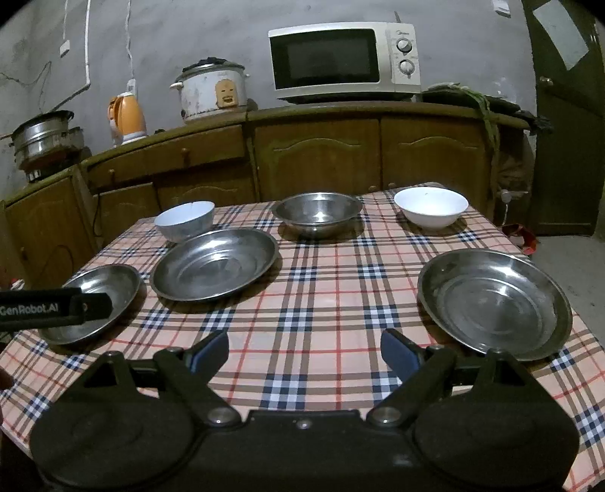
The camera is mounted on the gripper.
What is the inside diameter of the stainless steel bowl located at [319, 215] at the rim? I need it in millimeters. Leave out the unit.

145

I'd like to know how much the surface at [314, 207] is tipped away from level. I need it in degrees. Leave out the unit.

48

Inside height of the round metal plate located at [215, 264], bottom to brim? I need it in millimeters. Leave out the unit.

26

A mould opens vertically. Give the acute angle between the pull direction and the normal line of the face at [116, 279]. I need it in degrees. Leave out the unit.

31

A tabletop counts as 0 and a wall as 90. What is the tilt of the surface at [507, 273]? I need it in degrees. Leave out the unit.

36

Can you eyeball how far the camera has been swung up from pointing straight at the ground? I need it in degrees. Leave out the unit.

63

